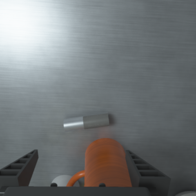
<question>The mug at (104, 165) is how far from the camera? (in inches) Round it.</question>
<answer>Approximately 8 inches.</answer>
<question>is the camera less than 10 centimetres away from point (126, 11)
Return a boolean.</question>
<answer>false</answer>
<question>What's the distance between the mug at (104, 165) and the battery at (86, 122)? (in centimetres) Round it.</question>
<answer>That's roughly 7 centimetres.</answer>
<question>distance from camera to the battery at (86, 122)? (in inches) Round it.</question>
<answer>Around 9 inches.</answer>
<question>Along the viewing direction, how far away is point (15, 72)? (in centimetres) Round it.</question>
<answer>Around 23 centimetres.</answer>
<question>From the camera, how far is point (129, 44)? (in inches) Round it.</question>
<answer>It's about 9 inches away.</answer>
